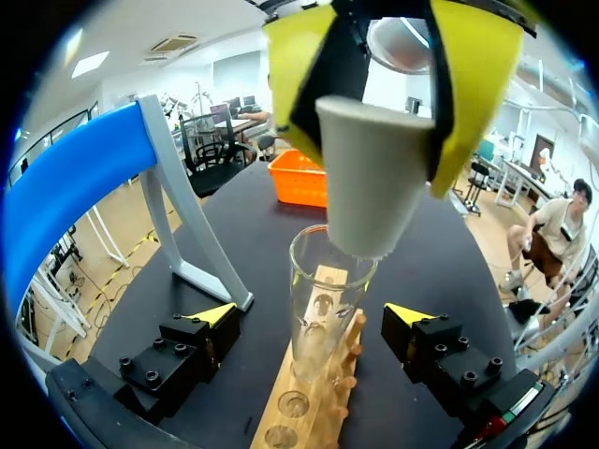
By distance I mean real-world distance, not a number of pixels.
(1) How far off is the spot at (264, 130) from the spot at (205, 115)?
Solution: approx. 1.128 metres
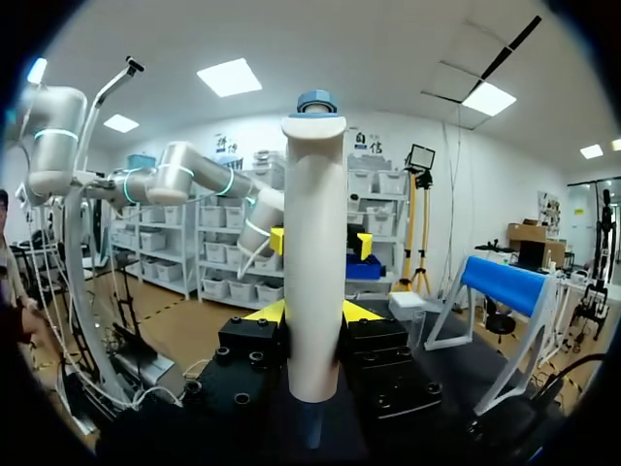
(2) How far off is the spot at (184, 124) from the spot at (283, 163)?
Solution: approx. 2.209 metres
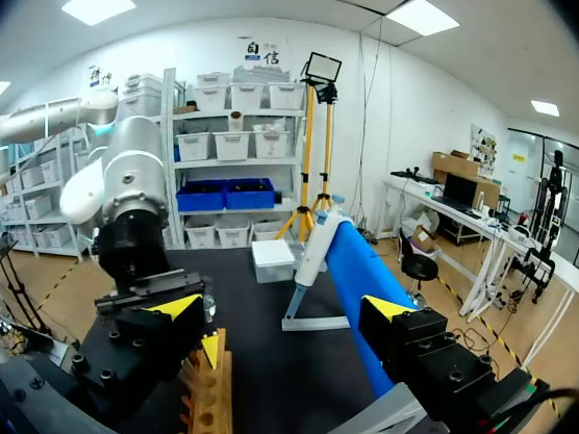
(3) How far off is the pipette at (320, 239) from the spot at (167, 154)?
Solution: approx. 1.761 metres
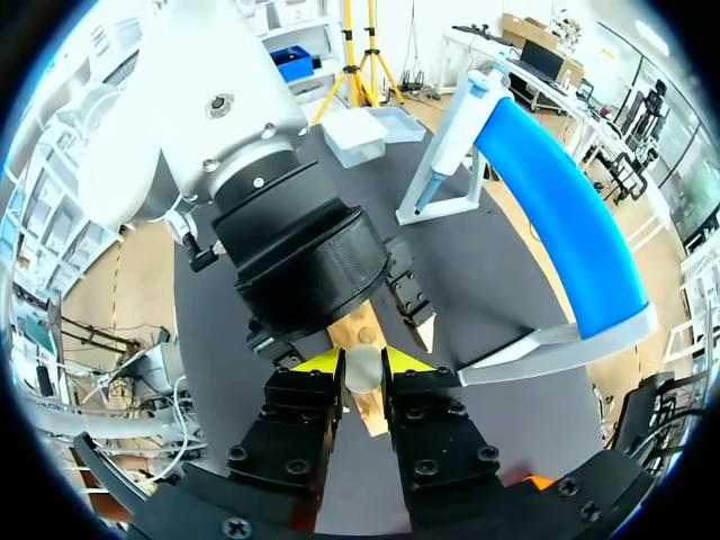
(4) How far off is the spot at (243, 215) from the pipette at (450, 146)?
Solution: approx. 0.206 metres
